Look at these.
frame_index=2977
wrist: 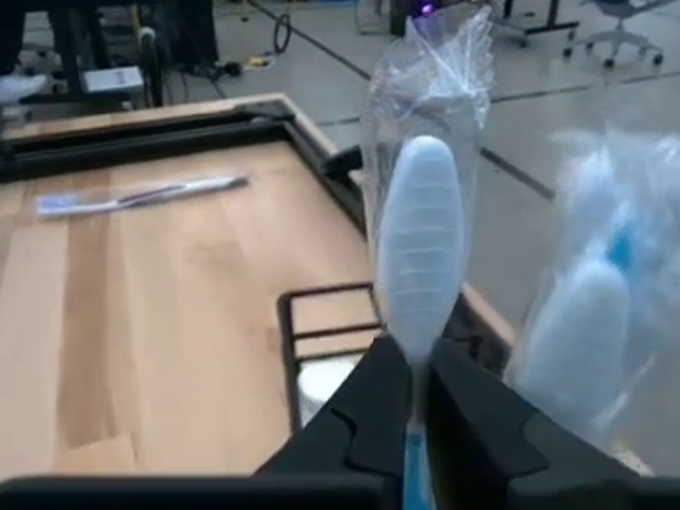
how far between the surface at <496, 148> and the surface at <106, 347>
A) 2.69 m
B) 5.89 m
A) 2.69 m

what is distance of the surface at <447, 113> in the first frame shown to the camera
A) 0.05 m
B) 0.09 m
B) 0.09 m

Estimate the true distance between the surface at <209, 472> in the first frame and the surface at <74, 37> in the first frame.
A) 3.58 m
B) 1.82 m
A) 3.58 m

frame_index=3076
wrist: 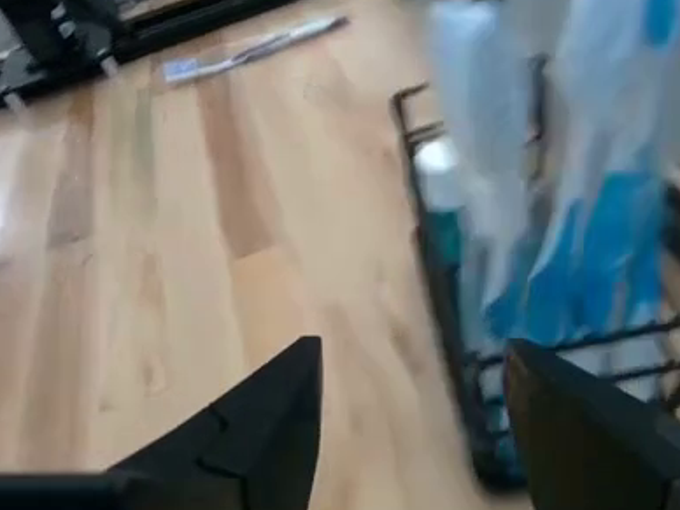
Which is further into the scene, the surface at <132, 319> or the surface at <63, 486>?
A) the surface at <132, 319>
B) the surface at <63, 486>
A) the surface at <132, 319>

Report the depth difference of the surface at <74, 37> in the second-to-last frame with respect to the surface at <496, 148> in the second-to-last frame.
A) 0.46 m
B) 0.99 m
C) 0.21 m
A) 0.46 m

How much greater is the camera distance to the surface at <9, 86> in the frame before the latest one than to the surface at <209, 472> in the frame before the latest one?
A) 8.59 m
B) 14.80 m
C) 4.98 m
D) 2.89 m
D) 2.89 m

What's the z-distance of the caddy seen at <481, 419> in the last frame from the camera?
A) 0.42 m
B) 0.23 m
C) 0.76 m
B) 0.23 m

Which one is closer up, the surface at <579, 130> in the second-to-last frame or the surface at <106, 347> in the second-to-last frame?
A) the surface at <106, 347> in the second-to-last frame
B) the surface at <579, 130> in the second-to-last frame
A) the surface at <106, 347> in the second-to-last frame

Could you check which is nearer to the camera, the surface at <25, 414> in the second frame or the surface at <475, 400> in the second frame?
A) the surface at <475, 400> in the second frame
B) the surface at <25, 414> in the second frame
A) the surface at <475, 400> in the second frame

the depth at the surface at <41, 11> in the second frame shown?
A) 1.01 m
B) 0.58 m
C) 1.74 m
B) 0.58 m

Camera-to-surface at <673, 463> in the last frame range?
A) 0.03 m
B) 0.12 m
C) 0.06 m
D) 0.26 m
C) 0.06 m

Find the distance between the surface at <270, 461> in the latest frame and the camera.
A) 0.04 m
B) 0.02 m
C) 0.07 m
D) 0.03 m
C) 0.07 m

